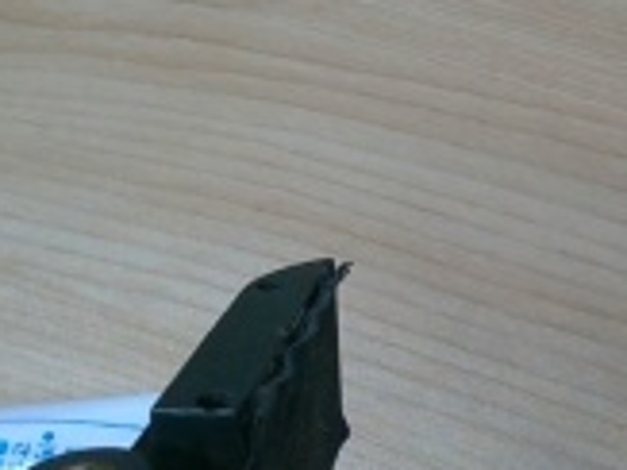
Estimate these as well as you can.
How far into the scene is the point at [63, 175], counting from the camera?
0.199 m from the camera.
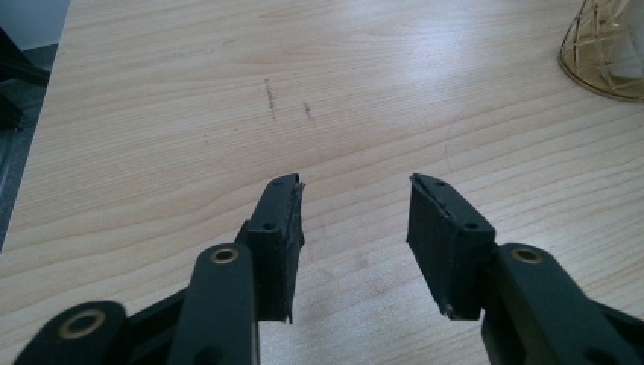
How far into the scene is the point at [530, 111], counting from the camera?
0.193 m from the camera.
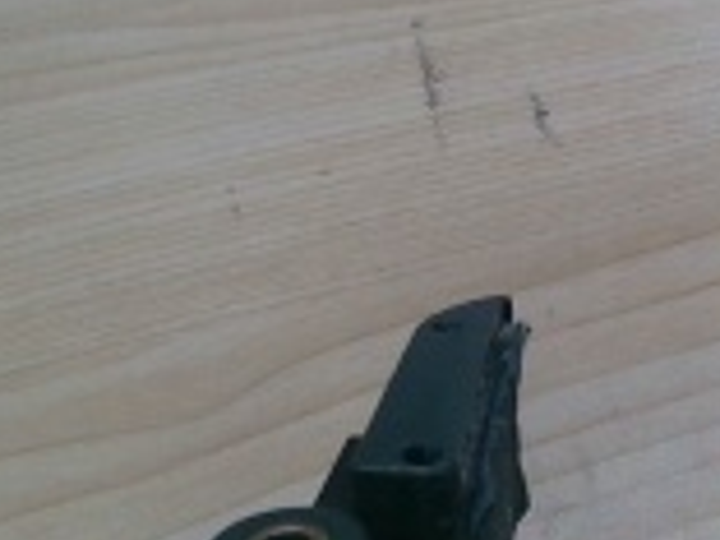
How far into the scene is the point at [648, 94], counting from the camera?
0.202 m from the camera.
